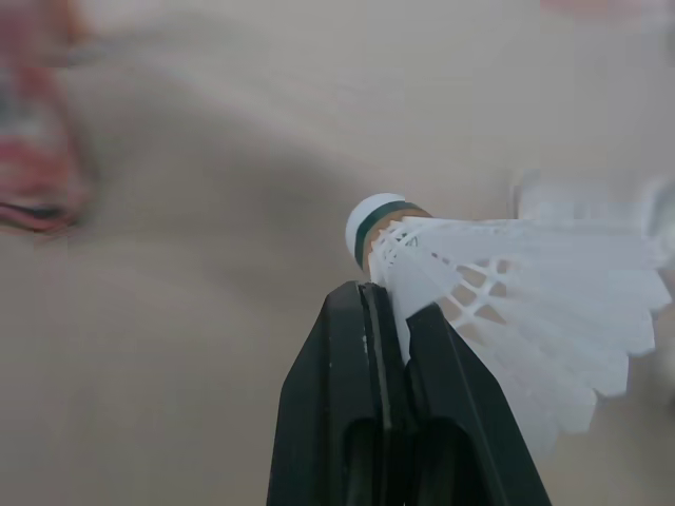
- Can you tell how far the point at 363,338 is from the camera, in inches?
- It's 3 inches away.
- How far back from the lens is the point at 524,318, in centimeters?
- About 11 centimeters.
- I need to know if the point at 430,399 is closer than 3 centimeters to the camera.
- No.
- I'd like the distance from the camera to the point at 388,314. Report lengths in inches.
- 3 inches or so.
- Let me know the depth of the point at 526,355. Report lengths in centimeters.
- It's 11 centimeters away.
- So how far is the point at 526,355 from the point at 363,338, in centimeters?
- Close to 6 centimeters.
